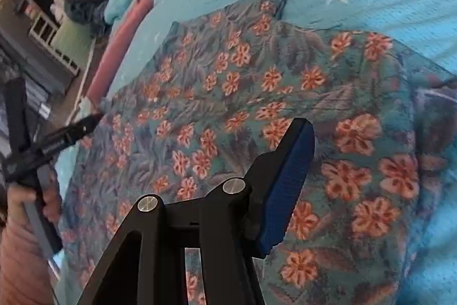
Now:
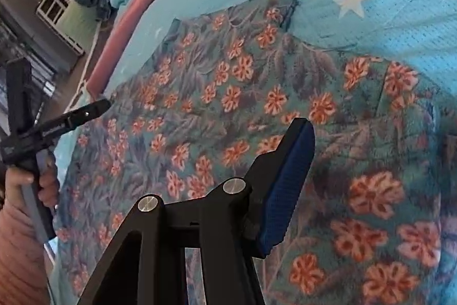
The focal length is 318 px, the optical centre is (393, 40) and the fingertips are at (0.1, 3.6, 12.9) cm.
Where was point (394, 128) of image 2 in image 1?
[372, 79]
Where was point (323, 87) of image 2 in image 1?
[313, 62]
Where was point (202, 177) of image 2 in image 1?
[206, 150]
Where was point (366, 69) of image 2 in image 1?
[349, 41]
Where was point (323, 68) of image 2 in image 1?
[313, 46]
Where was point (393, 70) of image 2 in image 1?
[372, 38]
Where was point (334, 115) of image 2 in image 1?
[323, 83]
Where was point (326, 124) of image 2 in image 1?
[316, 89]
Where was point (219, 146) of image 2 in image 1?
[221, 119]
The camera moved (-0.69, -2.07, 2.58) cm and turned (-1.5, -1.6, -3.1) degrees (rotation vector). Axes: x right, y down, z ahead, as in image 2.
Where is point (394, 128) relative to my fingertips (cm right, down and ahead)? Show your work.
Match in image 1: (372, 79)
Lens distortion: small
With the camera's turn undone = (372, 79) rotated by (1.5, 1.6, 3.1) degrees = (379, 70)
Disparity in y = 70 - 128 = -58 px
Pixels from centre = 70 - 40 = 30 px
Depth = (focal length * move down - pixels from centre * move ahead) / disparity = (318 * (-2.07) - 30 * 2.58) / (-58) = (-658.26 - 77.4) / (-58) = -735.66 / (-58) = 12.7 cm
Right of the camera = (x - centre x) * depth / focal length = (394 - 393) * 12.7 / 318 = 0.0 cm
Down from the camera = (y - centre y) * depth / focal length = (128 - 40) * 12.7 / 318 = 3.5 cm
From the fingertips = (right, down, depth) - fingertips = (0.0, 3.5, 12.7) - (0.1, 3.6, 12.9) = (-0.1, -0.1, -0.2) cm
Between the fingers? yes
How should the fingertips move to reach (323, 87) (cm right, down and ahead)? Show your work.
Match in image 1: (313, 62)
Lens distortion: small
With the camera's turn undone = (313, 62) rotated by (1.5, 1.6, 3.1) degrees = (322, 49)
Disparity in y = 49 - 87 = -38 px
Pixels from centre = 49 - 40 = 9 px
Depth = (focal length * move down - pixels from centre * move ahead) / disparity = (318 * (-2.07) - 9 * 2.58) / (-38) = (-658.26 - 23.22) / (-38) = -681.48 / (-38) = 17.9 cm
Right of the camera = (x - centre x) * depth / focal length = (323 - 393) * 17.9 / 318 = -3.9 cm
Down from the camera = (y - centre y) * depth / focal length = (87 - 40) * 17.9 / 318 = 2.6 cm
From the fingertips = (right, down, depth) - fingertips = (-3.9, 2.6, 17.9) - (0.1, 3.6, 12.9) = (-4.0, -1.0, 5.0) cm
Between the fingers? no
